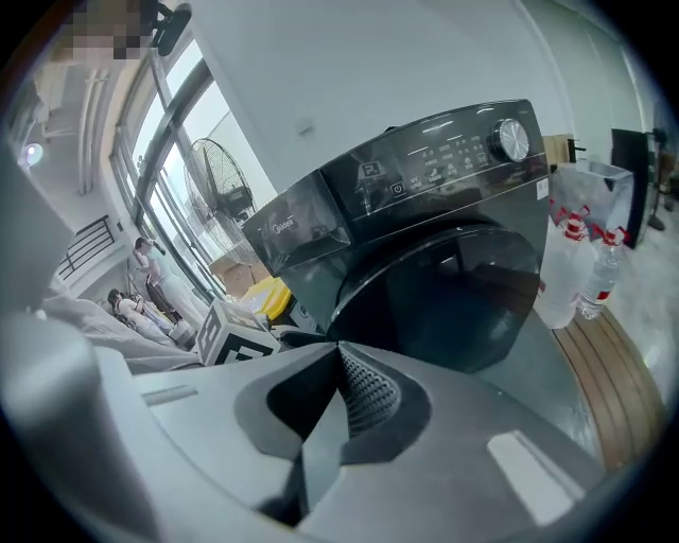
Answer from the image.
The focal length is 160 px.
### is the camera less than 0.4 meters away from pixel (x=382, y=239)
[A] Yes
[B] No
[A] Yes

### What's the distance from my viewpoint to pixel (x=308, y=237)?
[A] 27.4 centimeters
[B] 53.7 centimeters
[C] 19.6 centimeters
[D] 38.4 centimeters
[A] 27.4 centimeters

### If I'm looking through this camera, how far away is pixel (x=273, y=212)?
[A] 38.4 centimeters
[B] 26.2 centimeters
[B] 26.2 centimeters

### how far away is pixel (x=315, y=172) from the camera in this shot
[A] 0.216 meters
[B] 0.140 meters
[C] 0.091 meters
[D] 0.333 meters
[A] 0.216 meters

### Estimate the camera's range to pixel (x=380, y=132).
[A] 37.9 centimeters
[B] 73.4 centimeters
[B] 73.4 centimeters

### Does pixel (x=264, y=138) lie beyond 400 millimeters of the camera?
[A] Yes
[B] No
[A] Yes

